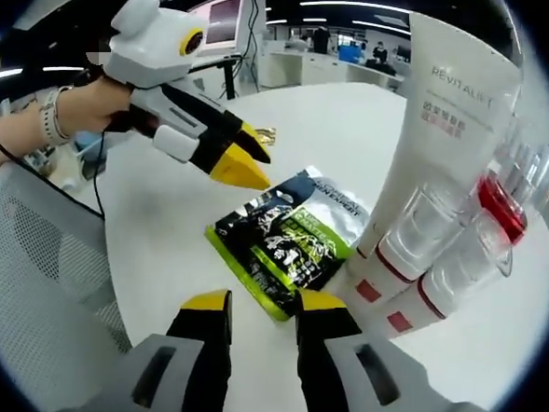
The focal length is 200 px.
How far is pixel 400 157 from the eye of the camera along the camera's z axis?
3.36 inches

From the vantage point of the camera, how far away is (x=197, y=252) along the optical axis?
17.4cm

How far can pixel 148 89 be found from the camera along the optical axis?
0.351ft

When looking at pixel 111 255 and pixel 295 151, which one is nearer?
pixel 111 255

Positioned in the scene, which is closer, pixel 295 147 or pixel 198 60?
pixel 295 147

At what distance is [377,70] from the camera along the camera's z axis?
5.622ft

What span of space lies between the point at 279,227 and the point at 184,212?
0.360 feet

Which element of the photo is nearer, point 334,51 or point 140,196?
point 140,196

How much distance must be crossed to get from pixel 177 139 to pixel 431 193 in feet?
0.489

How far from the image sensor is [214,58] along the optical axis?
434 mm

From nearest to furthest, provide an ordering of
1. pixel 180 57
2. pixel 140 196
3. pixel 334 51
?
1. pixel 180 57
2. pixel 140 196
3. pixel 334 51

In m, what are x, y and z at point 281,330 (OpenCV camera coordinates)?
(0.007, 0.094, 0.128)

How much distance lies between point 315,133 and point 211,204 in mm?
233

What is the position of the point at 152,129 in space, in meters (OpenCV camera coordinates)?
(-0.091, -0.058, 0.120)

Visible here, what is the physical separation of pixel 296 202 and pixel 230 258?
0.309ft

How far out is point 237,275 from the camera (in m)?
0.159

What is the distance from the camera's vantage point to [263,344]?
12.0cm

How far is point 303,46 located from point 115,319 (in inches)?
178.38

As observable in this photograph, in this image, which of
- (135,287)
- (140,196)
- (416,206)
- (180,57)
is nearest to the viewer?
(416,206)

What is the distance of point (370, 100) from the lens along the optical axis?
57.1 centimetres

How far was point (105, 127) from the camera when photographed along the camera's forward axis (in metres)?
0.125

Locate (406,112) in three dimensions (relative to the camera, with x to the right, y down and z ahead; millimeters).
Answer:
(65, -45, 72)

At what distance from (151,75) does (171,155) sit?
6.4 cm
